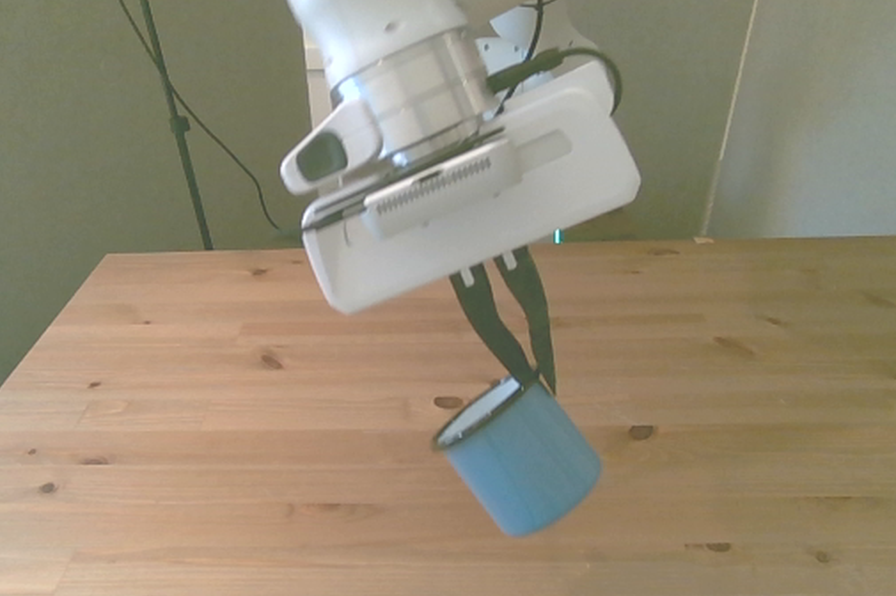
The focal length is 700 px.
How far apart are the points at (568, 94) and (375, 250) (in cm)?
14.1
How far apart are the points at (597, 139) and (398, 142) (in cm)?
10.8
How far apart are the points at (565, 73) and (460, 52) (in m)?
0.061
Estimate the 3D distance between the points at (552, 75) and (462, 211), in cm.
9.0
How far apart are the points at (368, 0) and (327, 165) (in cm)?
8.9
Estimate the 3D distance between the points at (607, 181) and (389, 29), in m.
0.143
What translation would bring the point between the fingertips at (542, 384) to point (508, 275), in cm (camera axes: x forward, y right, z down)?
-3.0, -2.6, -6.9
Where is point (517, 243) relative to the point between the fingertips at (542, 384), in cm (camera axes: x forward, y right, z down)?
-3.6, -2.1, -8.7
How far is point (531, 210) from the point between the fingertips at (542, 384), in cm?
11.8
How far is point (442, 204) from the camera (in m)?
0.407
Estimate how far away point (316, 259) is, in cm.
42.4
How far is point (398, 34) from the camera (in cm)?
36.0
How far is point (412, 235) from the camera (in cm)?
41.5
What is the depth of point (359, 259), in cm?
42.4
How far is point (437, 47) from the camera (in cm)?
36.5
